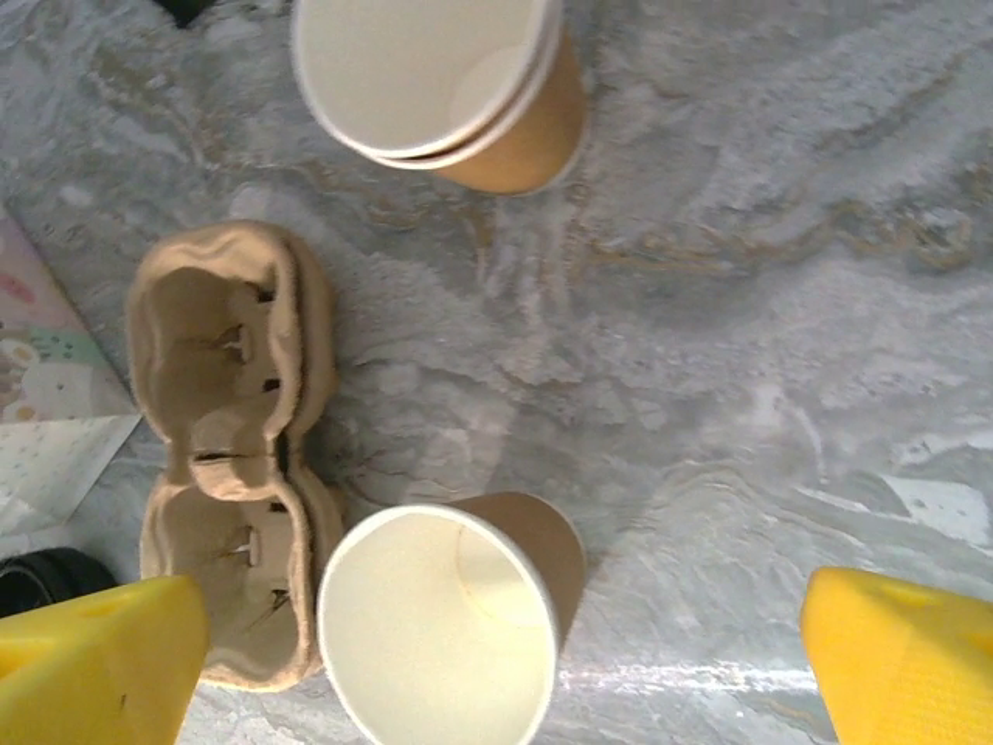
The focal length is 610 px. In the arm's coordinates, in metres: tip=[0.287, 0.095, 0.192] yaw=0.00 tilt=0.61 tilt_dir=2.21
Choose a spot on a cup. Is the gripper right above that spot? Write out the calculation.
Cup: at (450, 601)
Where the gripper would land: (667, 467)
Gap right in the image: about -0.094 m
Gap up in the image: about -0.060 m
Image right, in the arm's axes = (cos(yaw), sin(yaw)) = (cos(0.00), sin(0.00)) = (1.000, 0.000)
Image up, in the arm's axes = (-sin(yaw), cos(yaw)) = (0.000, 1.000)
Move = gap right * image right + gap up * image up = -0.094 * (1.000, 0.000) + (-0.060) * (0.000, 1.000) = (-0.094, -0.060) m
Goal = tip + move = (0.287, 0.095) + (-0.094, -0.060) = (0.193, 0.035) m
Distance to move = sqrt((-0.094)^2 + (-0.060)^2) = 0.112 m
Lined up (within 0.02 m)? 0.112 >= 0.02, so no
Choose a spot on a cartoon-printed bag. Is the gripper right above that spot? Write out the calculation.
Cartoon-printed bag: at (67, 410)
Where the gripper would land: (667, 467)
Gap right in the image: about -0.314 m
Gap up in the image: about 0.029 m
Image right, in the arm's axes = (cos(yaw), sin(yaw)) = (cos(0.00), sin(0.00)) = (1.000, 0.000)
Image up, in the arm's axes = (-sin(yaw), cos(yaw)) = (0.000, 1.000)
Move = gap right * image right + gap up * image up = -0.314 * (1.000, 0.000) + 0.029 * (0.000, 1.000) = (-0.314, 0.029) m
Goal = tip + move = (0.287, 0.095) + (-0.314, 0.029) = (-0.027, 0.124) m
Distance to move = sqrt((-0.314)^2 + 0.029^2) = 0.315 m
Lined up (within 0.02 m)? 0.315 >= 0.02, so no
